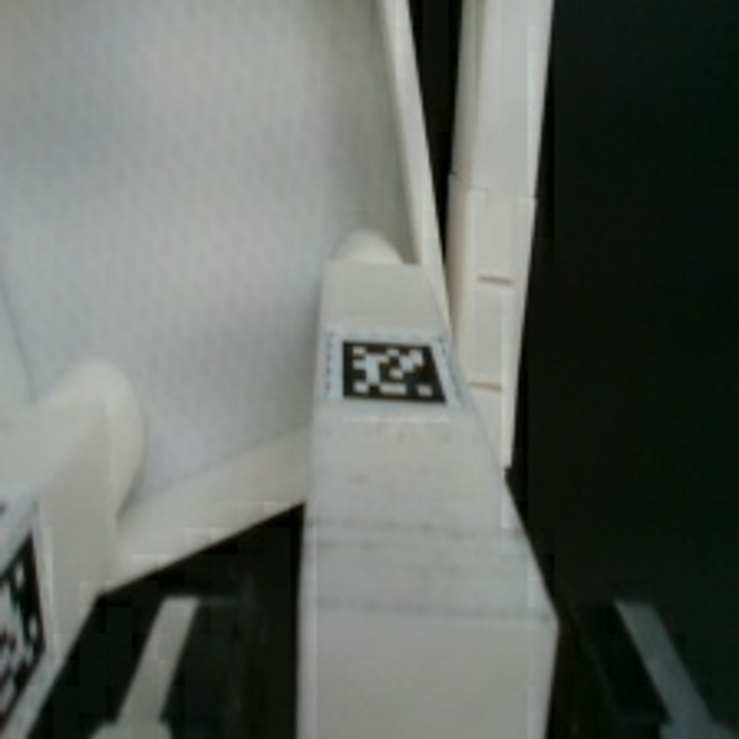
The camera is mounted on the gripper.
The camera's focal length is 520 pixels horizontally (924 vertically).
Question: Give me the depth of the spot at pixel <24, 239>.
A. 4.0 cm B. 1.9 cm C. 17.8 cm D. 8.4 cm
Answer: C

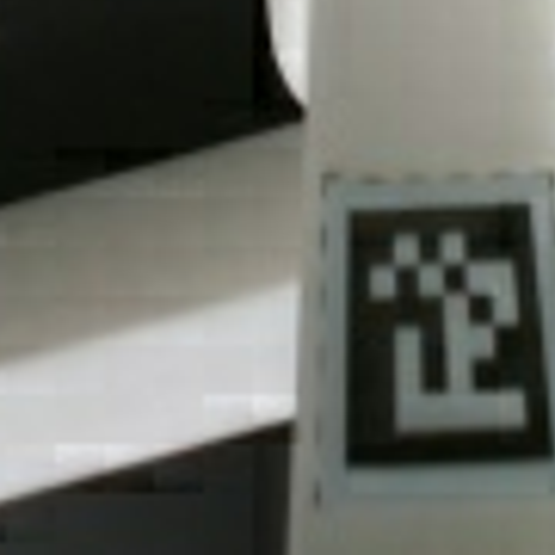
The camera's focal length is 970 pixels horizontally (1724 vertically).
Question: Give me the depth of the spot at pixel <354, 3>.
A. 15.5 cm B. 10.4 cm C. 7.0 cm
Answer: B

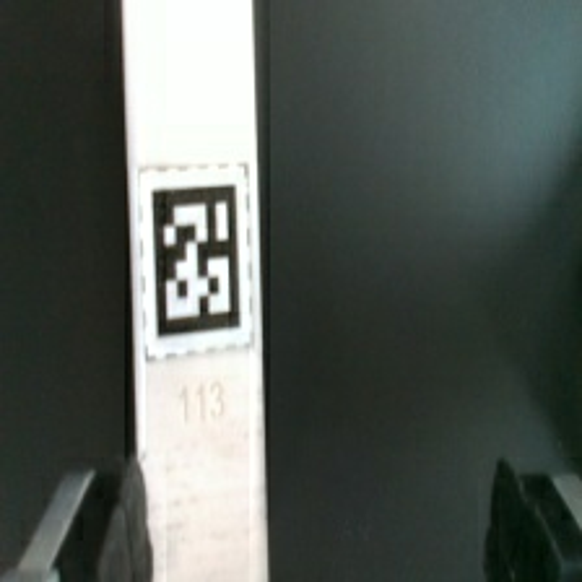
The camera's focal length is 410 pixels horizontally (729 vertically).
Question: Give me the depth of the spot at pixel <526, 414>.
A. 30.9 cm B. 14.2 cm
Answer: B

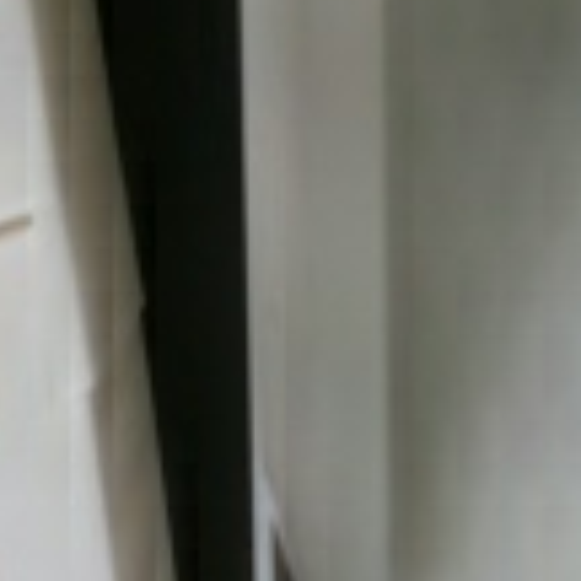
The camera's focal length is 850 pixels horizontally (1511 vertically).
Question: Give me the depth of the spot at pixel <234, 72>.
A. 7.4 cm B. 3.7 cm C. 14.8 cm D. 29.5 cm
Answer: C

